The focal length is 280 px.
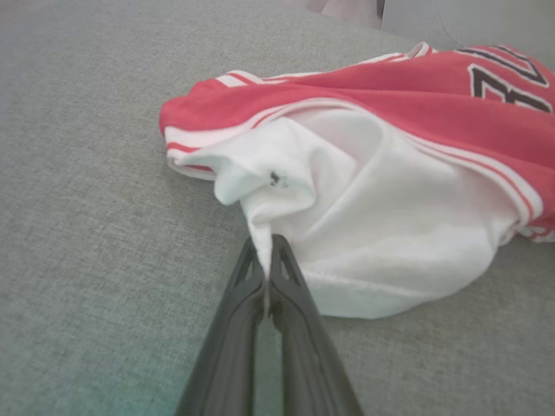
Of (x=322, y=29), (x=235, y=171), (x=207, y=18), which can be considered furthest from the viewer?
(x=322, y=29)

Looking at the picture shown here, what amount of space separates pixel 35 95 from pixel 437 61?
8.21 inches

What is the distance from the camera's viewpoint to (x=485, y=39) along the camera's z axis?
450 millimetres

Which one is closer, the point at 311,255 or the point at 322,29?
the point at 311,255

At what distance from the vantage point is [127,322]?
0.306 ft

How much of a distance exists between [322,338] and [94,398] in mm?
76

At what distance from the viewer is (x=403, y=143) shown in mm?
97

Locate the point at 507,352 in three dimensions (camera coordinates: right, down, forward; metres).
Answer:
(0.089, 0.056, 0.107)

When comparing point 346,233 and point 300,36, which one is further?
point 300,36

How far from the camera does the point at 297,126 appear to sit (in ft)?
0.343

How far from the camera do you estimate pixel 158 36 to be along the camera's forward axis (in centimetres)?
20.5

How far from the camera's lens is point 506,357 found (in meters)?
0.106

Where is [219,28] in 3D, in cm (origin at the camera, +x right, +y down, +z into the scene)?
(-4.6, -14.2, 22.5)

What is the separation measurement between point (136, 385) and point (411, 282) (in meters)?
0.098

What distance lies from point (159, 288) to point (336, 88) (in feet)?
0.363

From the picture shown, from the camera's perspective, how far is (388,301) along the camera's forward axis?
0.101 metres

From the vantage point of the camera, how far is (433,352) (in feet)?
0.337

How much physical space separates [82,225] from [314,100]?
10.5cm

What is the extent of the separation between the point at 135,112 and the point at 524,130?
18.1cm

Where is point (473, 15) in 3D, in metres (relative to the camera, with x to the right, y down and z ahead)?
(0.339, -0.334, 0.496)

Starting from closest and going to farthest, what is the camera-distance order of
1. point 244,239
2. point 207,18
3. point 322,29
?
point 244,239, point 207,18, point 322,29

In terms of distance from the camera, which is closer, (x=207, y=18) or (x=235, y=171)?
(x=235, y=171)

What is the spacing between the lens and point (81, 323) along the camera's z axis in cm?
9.1
